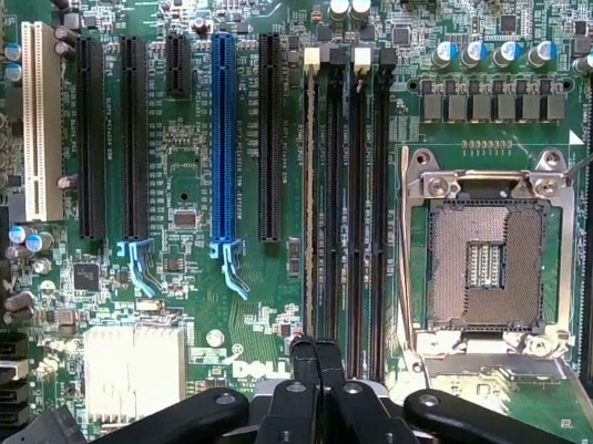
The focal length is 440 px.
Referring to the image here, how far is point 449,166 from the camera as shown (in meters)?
0.20

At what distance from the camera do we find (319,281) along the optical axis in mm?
197

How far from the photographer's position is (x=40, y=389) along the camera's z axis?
0.665ft

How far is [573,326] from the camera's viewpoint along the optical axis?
0.20m

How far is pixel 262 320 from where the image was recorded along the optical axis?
200 millimetres

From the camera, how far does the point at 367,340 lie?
197mm

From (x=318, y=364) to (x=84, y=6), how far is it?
186 mm

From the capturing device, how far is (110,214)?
0.648ft

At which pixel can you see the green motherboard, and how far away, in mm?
(200,241), 199 mm

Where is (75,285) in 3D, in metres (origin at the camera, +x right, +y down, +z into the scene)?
(-0.103, 0.030, 0.199)

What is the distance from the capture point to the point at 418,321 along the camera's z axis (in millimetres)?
197

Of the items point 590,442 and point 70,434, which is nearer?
point 70,434

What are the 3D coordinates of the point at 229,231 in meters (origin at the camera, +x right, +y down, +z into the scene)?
(-0.029, 0.004, 0.190)

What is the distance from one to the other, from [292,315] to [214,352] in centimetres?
4.1

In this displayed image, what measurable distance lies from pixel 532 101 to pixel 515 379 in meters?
0.12

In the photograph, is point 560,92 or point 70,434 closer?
point 70,434

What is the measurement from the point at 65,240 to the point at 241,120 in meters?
0.10
